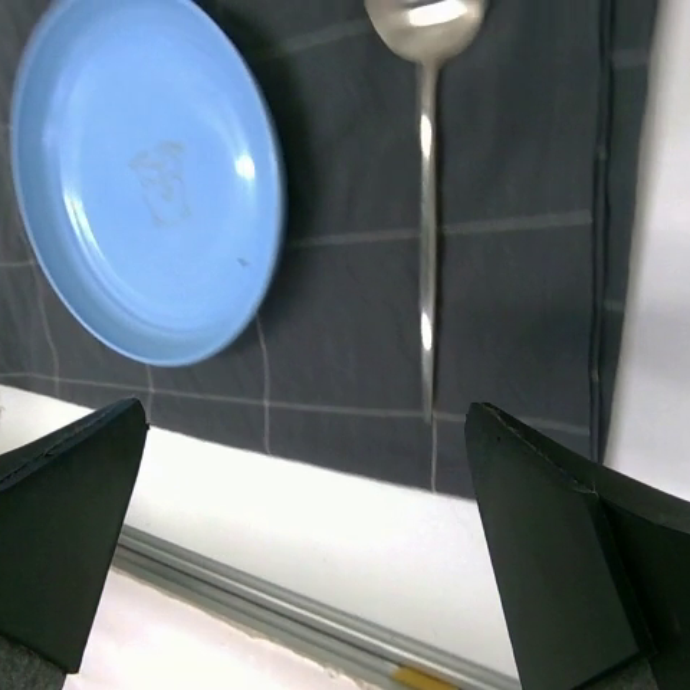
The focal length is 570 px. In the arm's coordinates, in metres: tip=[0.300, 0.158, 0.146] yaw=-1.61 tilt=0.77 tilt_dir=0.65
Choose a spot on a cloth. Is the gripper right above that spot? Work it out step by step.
Cloth: at (316, 387)
Spot straight below the gripper: (460, 312)
Offset right in the picture: about -0.077 m
Offset up in the picture: about -0.052 m
Picture right, in the arm's axes = (cos(yaw), sin(yaw)) = (cos(-1.61), sin(-1.61)) = (-0.039, -0.999)
Picture up, in the arm's axes = (-sin(yaw), cos(yaw)) = (0.999, -0.039)
Move = offset right * picture right + offset up * picture up = -0.077 * (-0.039, -0.999) + (-0.052) * (0.999, -0.039) = (-0.049, 0.079) m
New position = tip + move = (0.300, 0.158) + (-0.049, 0.079) = (0.251, 0.237) m
Distance to move = sqrt((-0.049)^2 + 0.079^2) = 0.093 m
Lined up (within 0.02 m)? 0.093 >= 0.02, so no
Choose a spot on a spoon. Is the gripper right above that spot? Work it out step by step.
Spoon: at (424, 32)
Spot straight below the gripper: (460, 312)
Offset right in the picture: about -0.019 m
Offset up in the picture: about 0.112 m
Picture right, in the arm's axes = (cos(yaw), sin(yaw)) = (cos(-1.61), sin(-1.61)) = (-0.039, -0.999)
Picture up, in the arm's axes = (-sin(yaw), cos(yaw)) = (0.999, -0.039)
Move = offset right * picture right + offset up * picture up = -0.019 * (-0.039, -0.999) + 0.112 * (0.999, -0.039) = (0.113, 0.015) m
New position = tip + move = (0.300, 0.158) + (0.113, 0.015) = (0.413, 0.173) m
Distance to move = sqrt(0.113^2 + 0.015^2) = 0.114 m
Lined up (within 0.02 m)? 0.114 >= 0.02, so no
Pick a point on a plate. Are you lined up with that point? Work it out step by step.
Plate: at (147, 168)
Spot straight below the gripper: (460, 312)
Offset right in the picture: about -0.188 m
Offset up in the picture: about 0.061 m
Picture right, in the arm's axes = (cos(yaw), sin(yaw)) = (cos(-1.61), sin(-1.61)) = (-0.039, -0.999)
Picture up, in the arm's axes = (-sin(yaw), cos(yaw)) = (0.999, -0.039)
Move = offset right * picture right + offset up * picture up = -0.188 * (-0.039, -0.999) + 0.061 * (0.999, -0.039) = (0.068, 0.185) m
New position = tip + move = (0.300, 0.158) + (0.068, 0.185) = (0.368, 0.343) m
Distance to move = sqrt(0.068^2 + 0.185^2) = 0.197 m
Lined up (within 0.02 m)? 0.197 >= 0.02, so no
